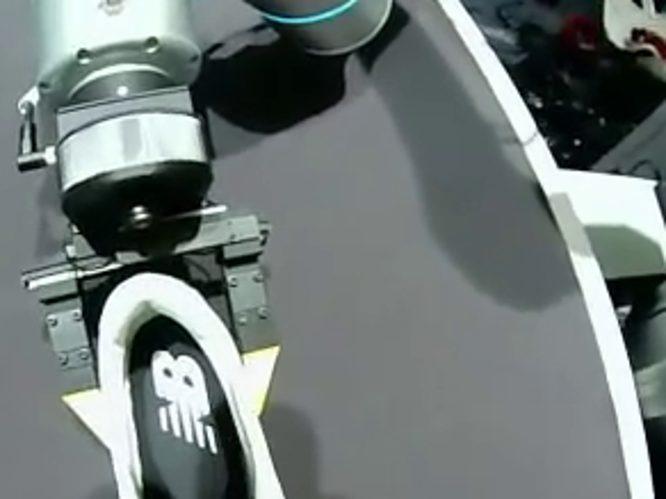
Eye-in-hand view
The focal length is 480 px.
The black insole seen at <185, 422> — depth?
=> Relative to the camera, the black insole seen at <185, 422> sits at a depth of 9.3 inches.
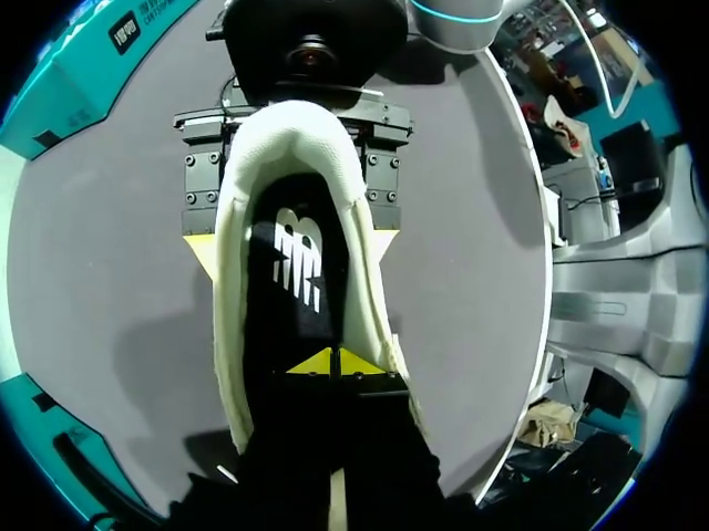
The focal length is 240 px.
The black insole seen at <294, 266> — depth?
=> Relative to the camera, the black insole seen at <294, 266> sits at a depth of 5.0 inches.
